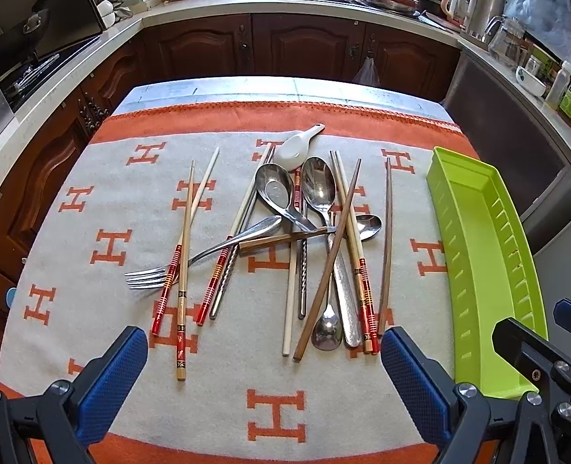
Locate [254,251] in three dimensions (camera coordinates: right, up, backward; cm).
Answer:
(-3.0, -1.8, -26.5)

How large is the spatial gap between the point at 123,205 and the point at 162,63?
29.60 inches

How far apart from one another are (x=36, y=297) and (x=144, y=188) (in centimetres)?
18.9

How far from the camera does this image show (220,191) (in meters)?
0.304

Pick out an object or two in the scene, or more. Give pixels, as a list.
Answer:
- kettle [485, 10]
- stove hob [32, 73]

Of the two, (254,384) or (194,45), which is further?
(194,45)

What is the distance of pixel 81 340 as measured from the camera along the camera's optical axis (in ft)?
0.645

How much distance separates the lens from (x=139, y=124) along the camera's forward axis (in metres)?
0.380

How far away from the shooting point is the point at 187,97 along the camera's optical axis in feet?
1.423

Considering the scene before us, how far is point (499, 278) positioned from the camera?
262mm

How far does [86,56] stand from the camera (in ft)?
1.311

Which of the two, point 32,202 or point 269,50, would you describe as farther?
point 269,50

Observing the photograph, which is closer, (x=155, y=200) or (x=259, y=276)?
(x=259, y=276)

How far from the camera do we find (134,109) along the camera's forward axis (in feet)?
1.367

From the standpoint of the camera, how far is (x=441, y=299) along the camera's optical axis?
247mm

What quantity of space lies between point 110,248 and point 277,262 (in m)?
0.180

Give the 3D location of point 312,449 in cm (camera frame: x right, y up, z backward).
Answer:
(2.5, -16.7, -16.7)

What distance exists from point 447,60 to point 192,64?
922 mm
